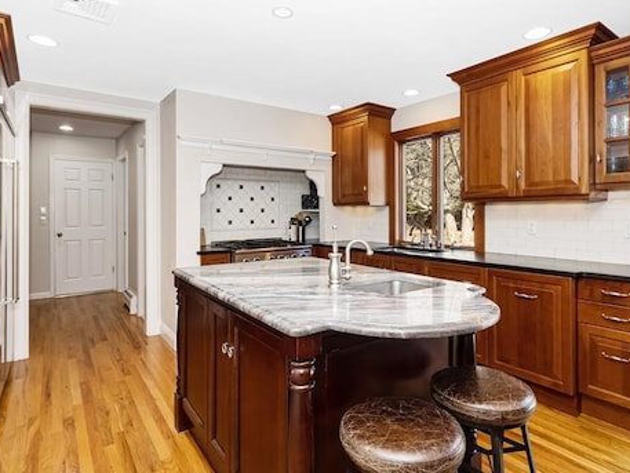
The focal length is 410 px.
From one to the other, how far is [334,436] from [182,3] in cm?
239

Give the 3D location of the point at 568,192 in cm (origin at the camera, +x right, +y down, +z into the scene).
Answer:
(176, -31, 271)

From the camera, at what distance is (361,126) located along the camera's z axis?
4.63 m

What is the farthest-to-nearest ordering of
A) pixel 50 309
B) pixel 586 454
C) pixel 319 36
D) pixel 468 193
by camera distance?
pixel 50 309
pixel 468 193
pixel 319 36
pixel 586 454

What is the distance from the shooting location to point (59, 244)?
247 inches

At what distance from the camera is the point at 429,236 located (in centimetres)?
437

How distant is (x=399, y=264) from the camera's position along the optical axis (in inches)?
150

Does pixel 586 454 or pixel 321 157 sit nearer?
pixel 586 454

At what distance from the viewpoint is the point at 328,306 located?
5.18 ft

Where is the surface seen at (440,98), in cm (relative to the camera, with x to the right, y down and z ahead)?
(132, -145, 413)

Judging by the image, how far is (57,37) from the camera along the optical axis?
2.87m

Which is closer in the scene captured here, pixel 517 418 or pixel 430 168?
pixel 517 418

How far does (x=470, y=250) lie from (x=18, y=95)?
14.5 feet

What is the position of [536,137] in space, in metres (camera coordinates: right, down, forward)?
(1.63, -0.73, 2.85)

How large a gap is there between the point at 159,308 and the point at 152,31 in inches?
110

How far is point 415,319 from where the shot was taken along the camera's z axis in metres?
1.38

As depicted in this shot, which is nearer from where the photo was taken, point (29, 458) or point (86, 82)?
point (29, 458)

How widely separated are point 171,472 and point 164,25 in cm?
259

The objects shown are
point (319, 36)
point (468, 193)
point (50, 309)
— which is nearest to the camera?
point (319, 36)

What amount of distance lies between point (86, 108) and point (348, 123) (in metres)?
2.73

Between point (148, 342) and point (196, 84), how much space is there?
101 inches

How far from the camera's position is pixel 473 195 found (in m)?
3.35

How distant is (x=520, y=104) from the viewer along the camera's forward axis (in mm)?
2913
